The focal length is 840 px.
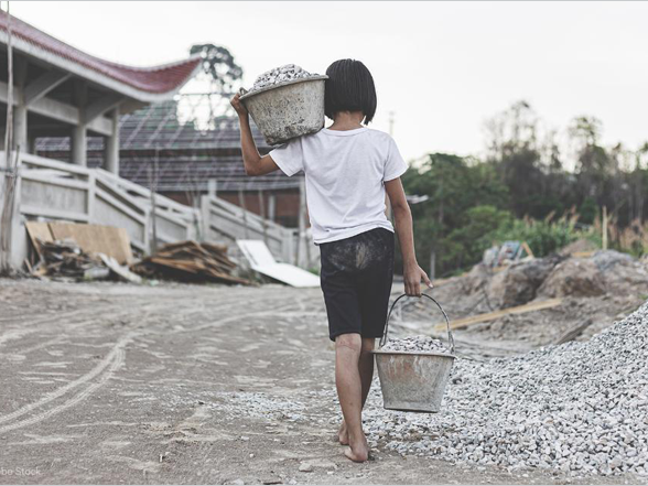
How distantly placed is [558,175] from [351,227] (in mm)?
43832

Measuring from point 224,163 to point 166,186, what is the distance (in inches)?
100.0

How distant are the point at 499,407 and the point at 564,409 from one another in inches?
23.4

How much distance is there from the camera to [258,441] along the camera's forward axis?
392cm

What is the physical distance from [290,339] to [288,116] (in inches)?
208

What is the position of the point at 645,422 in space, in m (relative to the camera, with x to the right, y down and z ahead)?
(1.44, 0.81, 3.71)

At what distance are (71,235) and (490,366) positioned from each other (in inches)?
456

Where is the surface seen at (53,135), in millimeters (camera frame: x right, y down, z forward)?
(-8403, -3357, 26228)

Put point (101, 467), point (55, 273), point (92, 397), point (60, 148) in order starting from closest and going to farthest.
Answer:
1. point (101, 467)
2. point (92, 397)
3. point (55, 273)
4. point (60, 148)

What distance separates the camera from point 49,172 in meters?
16.5

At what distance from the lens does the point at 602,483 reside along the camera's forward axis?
3239 mm

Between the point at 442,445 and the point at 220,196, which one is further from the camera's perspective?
the point at 220,196

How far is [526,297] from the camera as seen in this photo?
41.3 ft

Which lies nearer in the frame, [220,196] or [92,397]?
[92,397]

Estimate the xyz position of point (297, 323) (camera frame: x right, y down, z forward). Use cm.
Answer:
(-32, 96, 1004)

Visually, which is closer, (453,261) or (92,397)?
(92,397)

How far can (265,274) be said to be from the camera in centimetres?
2091

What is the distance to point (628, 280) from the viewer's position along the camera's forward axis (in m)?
11.5

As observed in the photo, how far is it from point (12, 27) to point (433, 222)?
2167 cm

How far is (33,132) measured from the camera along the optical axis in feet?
84.5

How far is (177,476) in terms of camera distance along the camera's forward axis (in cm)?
326

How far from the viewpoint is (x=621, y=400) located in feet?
13.2

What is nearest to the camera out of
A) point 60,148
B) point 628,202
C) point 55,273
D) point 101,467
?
point 101,467
